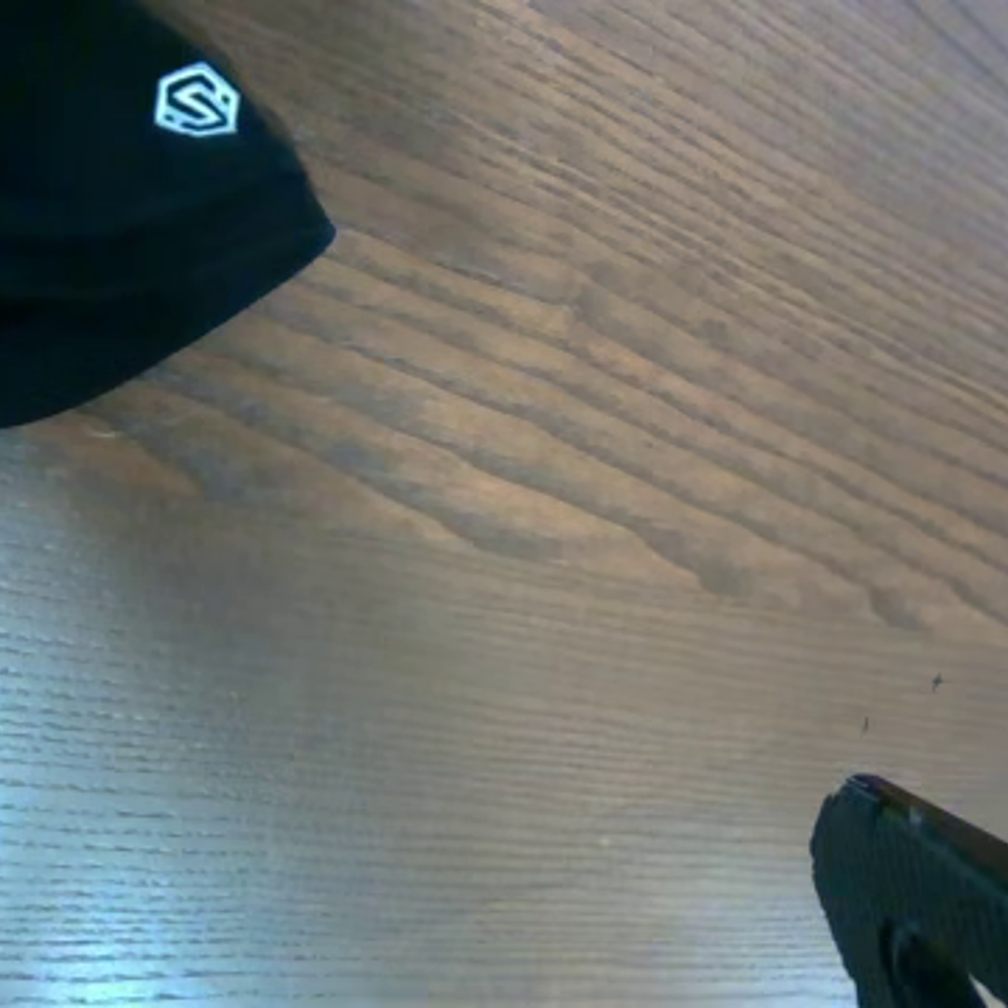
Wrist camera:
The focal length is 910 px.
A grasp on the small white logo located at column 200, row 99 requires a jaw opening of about 17 millimetres.
